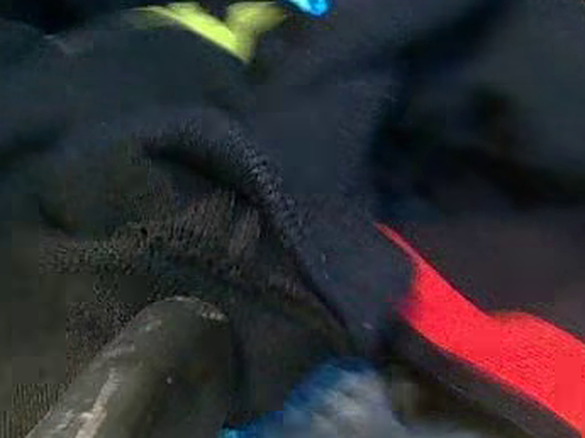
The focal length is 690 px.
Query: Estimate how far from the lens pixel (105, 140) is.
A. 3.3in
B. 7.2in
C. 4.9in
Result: C
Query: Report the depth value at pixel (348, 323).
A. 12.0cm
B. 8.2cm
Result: A
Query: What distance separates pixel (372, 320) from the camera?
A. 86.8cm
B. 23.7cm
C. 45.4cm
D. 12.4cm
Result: D
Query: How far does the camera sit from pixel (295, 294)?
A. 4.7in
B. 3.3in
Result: A
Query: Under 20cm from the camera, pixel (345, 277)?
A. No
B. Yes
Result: B
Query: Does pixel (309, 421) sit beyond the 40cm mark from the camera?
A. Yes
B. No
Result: B
